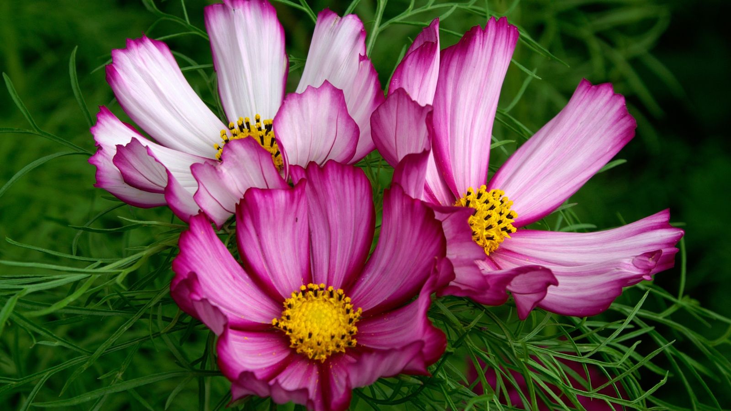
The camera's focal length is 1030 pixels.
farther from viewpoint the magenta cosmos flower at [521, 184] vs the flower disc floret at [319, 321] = the magenta cosmos flower
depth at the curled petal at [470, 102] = 23.6 cm
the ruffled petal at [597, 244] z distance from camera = 23.1 cm
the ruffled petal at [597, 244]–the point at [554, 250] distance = 1.0 cm
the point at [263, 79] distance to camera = 24.0 cm
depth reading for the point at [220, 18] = 23.6 cm
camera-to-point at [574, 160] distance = 24.2 cm
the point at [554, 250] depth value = 23.6 cm
